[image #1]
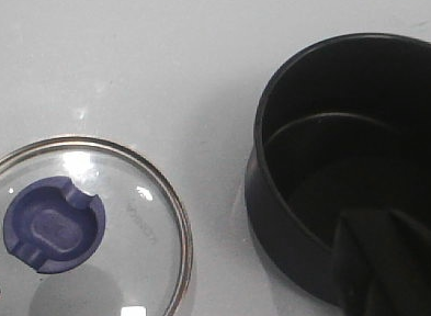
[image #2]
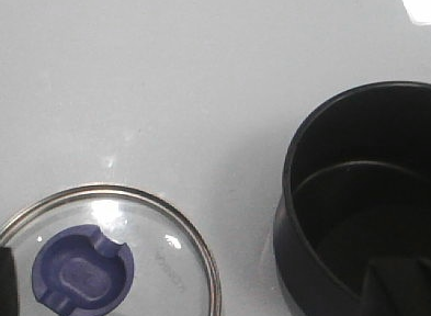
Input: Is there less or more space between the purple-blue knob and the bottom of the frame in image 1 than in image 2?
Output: More.
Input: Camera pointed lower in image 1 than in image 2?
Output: Yes.
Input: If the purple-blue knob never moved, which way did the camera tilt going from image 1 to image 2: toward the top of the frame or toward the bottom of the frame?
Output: Toward the top of the frame.
